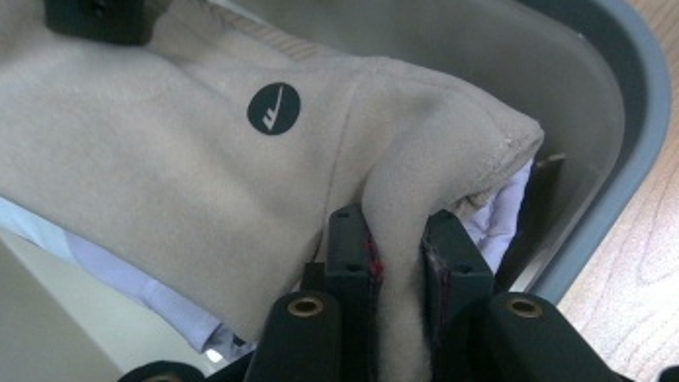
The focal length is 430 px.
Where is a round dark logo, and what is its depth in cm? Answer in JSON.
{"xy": [272, 108], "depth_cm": 12.3}
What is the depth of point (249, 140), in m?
0.120
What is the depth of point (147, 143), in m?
0.113
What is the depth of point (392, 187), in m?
0.097
